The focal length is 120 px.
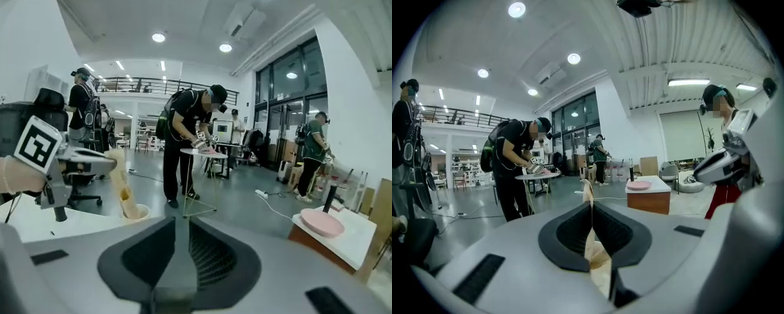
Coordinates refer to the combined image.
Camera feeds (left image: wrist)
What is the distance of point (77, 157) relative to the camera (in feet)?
0.574

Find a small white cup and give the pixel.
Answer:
(135, 213)

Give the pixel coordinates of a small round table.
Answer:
[198, 150]

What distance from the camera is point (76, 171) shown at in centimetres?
17.5

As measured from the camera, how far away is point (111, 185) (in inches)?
61.63

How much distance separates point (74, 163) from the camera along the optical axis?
167mm

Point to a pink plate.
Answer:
(322, 222)

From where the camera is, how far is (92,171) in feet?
0.625
